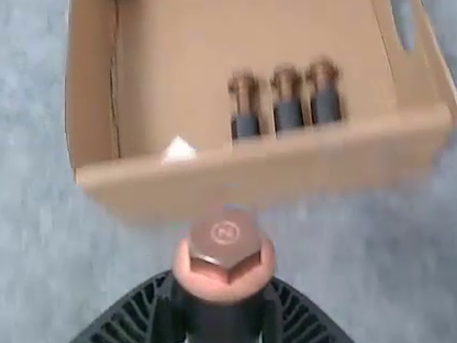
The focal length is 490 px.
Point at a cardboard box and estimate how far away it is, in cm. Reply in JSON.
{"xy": [170, 15], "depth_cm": 36.1}
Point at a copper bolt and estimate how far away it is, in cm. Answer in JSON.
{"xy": [286, 81], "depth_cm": 31.2}
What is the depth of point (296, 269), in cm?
28.3
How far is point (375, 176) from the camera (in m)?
0.281
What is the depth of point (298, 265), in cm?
28.4
